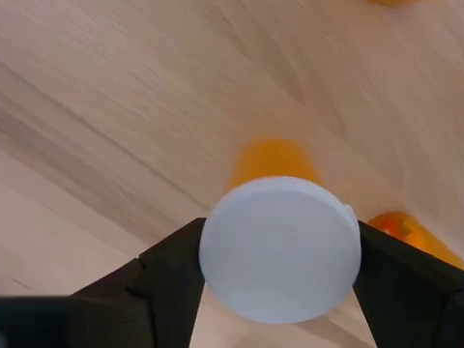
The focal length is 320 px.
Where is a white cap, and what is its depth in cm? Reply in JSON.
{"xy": [280, 243], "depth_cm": 8.2}
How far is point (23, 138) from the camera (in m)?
0.20
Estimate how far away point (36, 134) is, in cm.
20.0
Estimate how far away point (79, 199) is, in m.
0.22
